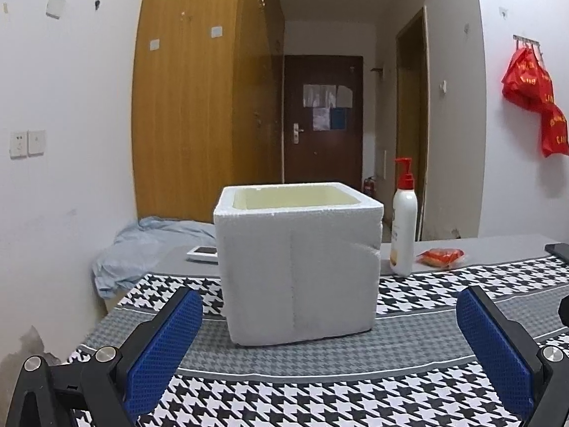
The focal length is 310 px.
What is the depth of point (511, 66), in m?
1.264
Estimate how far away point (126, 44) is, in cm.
119.4
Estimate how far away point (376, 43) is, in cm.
370.1
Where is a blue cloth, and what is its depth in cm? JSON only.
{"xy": [147, 239], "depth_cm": 127.2}
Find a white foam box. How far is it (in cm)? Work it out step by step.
Position in the image: (299, 262)
Edge pixels: (219, 267), (380, 260)
Size in the image = √((380 − 219)² + (267 − 260)²) = 161 px
Physical size ≈ 17.3 cm
Distance from the camera = focal length × physical size / size in the image = 310 × 17.3 / 161 = 33.3 cm
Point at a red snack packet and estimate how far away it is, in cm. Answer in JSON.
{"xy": [438, 257], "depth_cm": 53.7}
